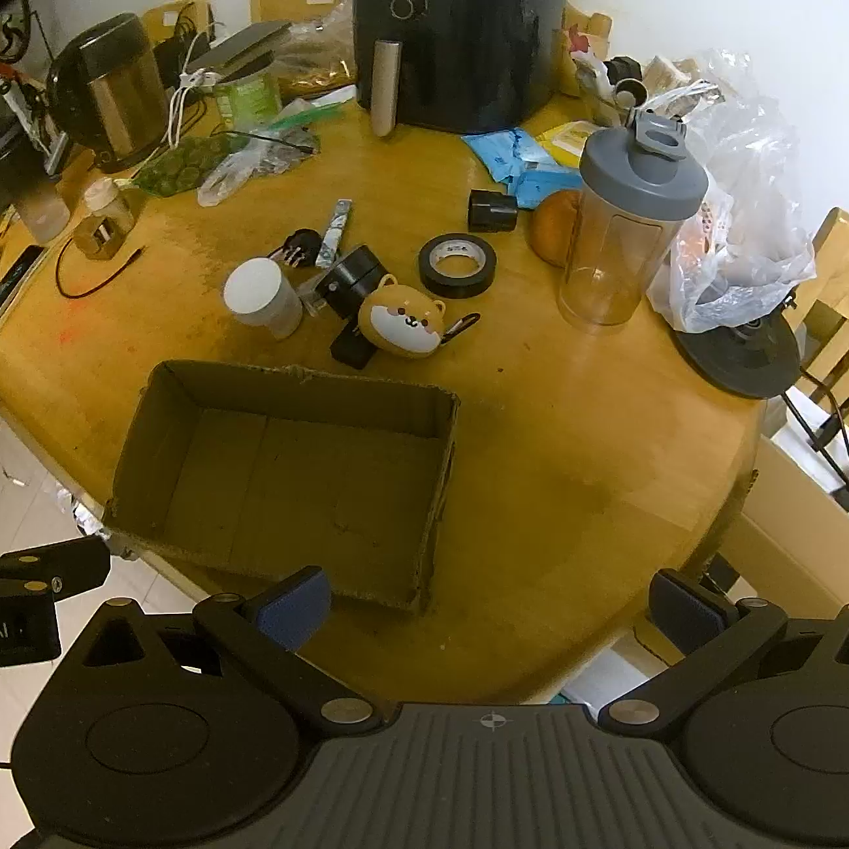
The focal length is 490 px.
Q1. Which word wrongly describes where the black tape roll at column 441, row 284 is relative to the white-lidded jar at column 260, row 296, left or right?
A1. left

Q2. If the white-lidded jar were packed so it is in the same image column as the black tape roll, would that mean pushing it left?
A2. no

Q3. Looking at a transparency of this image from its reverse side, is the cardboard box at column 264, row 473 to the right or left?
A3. right

